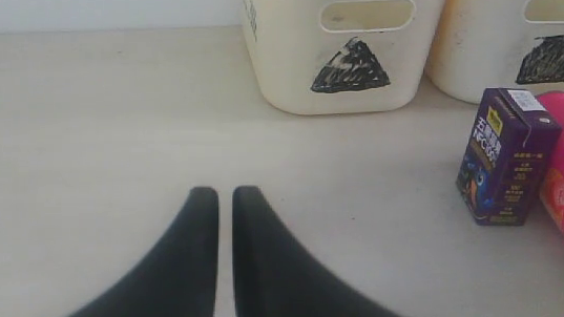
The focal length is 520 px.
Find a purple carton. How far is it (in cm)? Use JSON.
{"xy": [506, 154], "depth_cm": 33.6}
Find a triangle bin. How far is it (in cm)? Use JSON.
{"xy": [345, 12], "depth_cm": 49.6}
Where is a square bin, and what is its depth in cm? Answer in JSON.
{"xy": [494, 12], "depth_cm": 45.7}
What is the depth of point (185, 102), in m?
0.531
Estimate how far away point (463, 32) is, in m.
0.483
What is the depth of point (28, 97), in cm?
54.2
